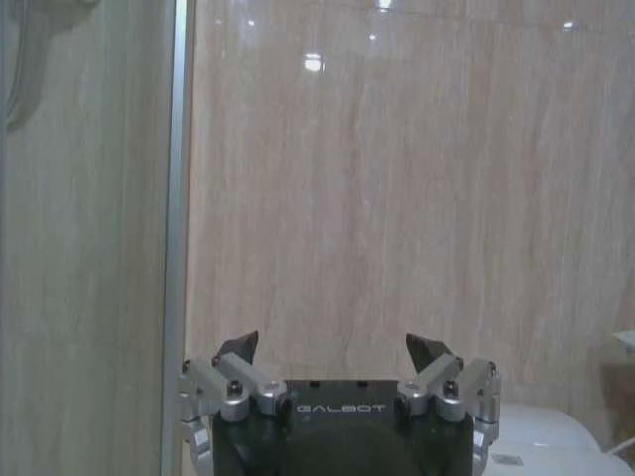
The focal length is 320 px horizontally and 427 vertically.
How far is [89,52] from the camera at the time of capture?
651mm

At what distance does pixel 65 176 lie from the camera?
65.6cm

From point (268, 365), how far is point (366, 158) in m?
0.395

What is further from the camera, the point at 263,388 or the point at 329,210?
the point at 329,210

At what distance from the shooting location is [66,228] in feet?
2.160

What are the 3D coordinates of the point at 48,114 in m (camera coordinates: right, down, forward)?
(-0.563, -0.199, 0.655)

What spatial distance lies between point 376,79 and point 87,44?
59.7 cm

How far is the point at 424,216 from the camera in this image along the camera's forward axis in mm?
688

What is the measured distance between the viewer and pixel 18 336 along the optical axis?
2.170 ft

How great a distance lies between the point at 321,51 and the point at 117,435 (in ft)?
2.407

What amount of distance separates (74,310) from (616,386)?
115.1cm

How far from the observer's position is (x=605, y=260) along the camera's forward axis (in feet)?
2.248

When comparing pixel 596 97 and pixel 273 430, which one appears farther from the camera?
pixel 596 97

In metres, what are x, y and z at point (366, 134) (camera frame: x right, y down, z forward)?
(0.095, -0.175, 0.686)

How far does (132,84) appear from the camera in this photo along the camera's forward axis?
2.120ft

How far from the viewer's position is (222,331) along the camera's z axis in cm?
69.2

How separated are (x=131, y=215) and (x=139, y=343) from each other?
0.196 metres

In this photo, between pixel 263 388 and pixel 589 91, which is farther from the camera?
pixel 589 91

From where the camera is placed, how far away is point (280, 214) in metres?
0.690

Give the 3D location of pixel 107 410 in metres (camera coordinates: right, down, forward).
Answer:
(-0.438, 0.255, 0.652)

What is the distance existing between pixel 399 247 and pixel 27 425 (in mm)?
818
